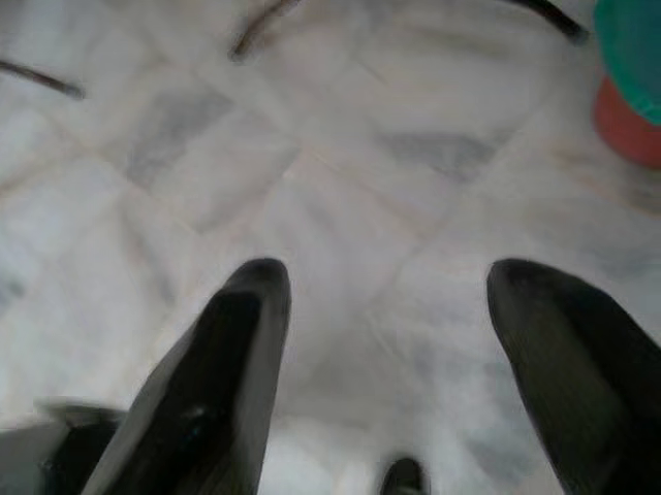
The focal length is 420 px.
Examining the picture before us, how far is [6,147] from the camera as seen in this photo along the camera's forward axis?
36.17 inches

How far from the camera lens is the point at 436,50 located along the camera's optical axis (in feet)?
2.626

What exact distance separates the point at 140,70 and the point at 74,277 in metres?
0.458

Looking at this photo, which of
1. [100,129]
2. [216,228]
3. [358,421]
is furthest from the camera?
[100,129]

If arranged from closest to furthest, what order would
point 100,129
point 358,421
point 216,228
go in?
point 358,421, point 216,228, point 100,129

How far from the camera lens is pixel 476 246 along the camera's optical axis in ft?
2.164

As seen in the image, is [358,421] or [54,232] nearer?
[358,421]

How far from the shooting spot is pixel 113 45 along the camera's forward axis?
92.4cm

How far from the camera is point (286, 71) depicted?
0.827 meters

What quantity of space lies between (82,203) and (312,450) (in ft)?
2.166

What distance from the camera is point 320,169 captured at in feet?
2.514

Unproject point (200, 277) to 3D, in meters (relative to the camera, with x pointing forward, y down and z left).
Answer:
(0.757, 0.061, 0.240)

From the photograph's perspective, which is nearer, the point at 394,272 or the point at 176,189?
the point at 394,272

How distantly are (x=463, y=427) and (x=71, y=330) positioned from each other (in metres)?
0.726

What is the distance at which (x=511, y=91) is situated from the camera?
0.773 meters

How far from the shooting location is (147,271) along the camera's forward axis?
2.581 feet

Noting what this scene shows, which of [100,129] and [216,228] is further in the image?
[100,129]

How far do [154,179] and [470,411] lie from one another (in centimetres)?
70.3

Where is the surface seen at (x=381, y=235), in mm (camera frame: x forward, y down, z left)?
(700, -15, -82)

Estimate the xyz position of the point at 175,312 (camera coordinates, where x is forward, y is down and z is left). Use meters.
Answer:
(0.754, 0.124, 0.287)

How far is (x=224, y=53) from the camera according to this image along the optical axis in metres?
0.862

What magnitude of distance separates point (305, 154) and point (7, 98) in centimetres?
74.0

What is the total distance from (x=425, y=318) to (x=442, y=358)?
64 millimetres
